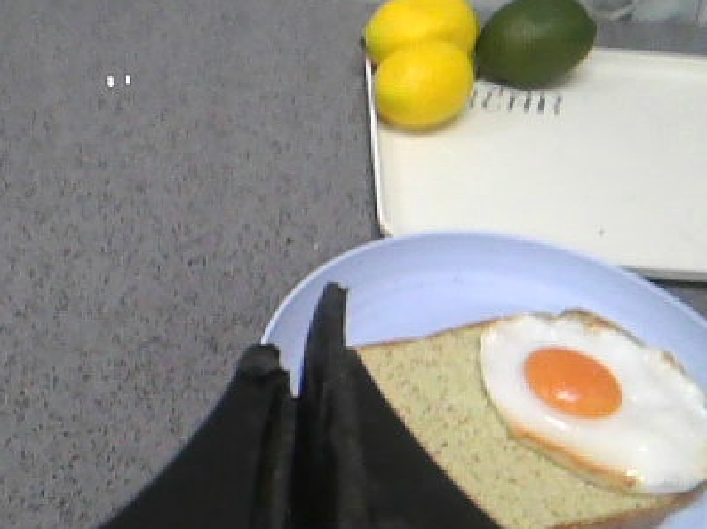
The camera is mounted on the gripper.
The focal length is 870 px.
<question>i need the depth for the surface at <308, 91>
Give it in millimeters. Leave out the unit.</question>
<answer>610</answer>
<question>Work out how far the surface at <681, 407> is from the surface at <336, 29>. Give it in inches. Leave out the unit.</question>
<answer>16.9</answer>
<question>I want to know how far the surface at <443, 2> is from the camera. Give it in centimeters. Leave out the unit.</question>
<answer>60.5</answer>
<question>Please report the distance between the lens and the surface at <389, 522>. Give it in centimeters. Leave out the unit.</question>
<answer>7.8</answer>
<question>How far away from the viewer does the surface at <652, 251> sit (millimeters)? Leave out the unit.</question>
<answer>507</answer>
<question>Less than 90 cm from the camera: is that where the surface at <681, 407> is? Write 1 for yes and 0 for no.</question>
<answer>1</answer>
